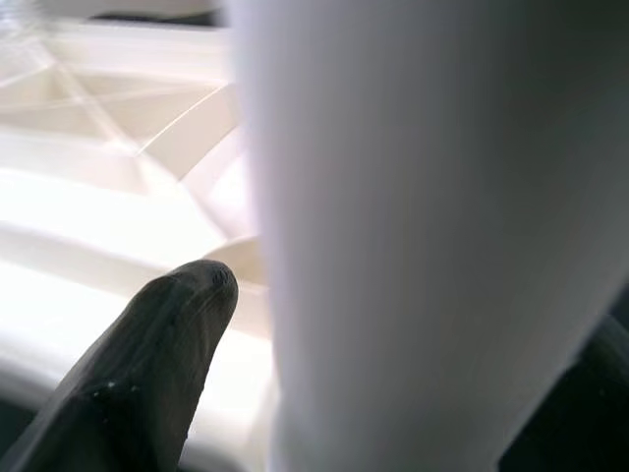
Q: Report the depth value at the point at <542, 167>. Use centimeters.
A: About 6.5 centimeters.
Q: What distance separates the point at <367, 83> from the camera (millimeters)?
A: About 68 millimeters.
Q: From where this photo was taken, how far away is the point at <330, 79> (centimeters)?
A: About 7.6 centimeters.
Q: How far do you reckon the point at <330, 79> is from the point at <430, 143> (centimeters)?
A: About 2.4 centimeters.
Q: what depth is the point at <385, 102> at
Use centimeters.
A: About 6.7 centimeters.
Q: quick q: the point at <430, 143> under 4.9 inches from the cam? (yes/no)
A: Yes.
